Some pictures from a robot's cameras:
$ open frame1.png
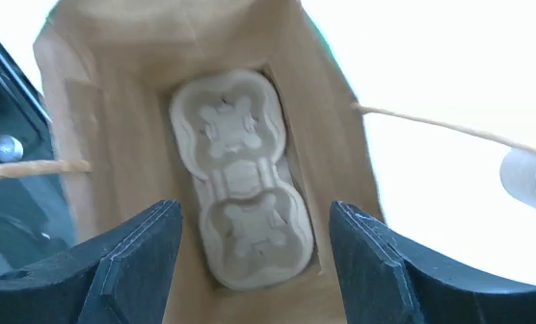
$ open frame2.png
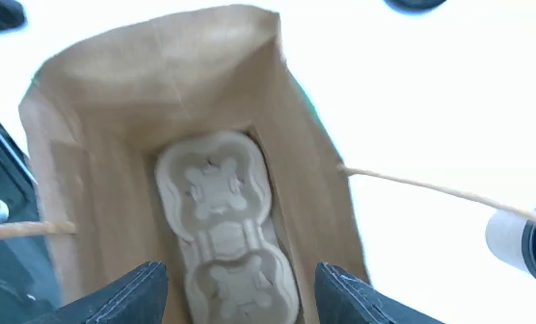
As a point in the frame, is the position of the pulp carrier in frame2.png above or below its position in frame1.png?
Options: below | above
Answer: below
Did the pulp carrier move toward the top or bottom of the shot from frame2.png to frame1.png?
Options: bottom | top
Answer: top
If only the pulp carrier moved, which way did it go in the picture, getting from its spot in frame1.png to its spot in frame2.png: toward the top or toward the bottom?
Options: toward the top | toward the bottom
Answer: toward the bottom
